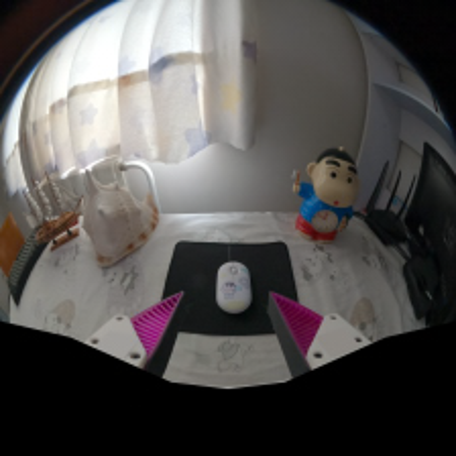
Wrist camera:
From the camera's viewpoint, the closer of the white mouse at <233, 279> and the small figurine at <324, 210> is the white mouse.
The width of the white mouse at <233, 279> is six centimetres.
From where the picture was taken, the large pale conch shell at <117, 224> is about thirty-one centimetres away.
